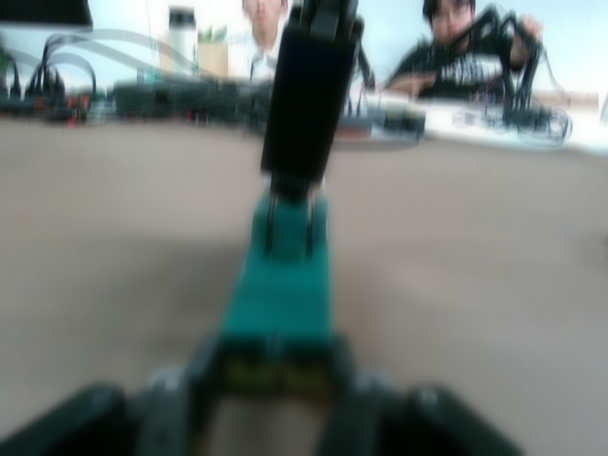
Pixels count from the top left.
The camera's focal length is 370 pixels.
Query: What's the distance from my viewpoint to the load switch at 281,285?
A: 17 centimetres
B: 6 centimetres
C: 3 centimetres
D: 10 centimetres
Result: A
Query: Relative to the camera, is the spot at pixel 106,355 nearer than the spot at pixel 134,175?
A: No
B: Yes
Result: B
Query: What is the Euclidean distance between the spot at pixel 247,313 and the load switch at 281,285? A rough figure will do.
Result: 2 centimetres
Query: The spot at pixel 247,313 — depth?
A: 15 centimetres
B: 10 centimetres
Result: A
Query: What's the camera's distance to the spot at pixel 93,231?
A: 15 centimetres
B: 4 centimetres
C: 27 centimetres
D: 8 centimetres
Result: C
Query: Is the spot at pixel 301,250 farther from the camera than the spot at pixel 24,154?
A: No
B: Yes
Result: A
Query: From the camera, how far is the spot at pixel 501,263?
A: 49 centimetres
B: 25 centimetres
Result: B
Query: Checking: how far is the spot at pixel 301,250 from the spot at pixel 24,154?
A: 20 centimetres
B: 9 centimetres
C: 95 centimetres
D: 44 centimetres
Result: D
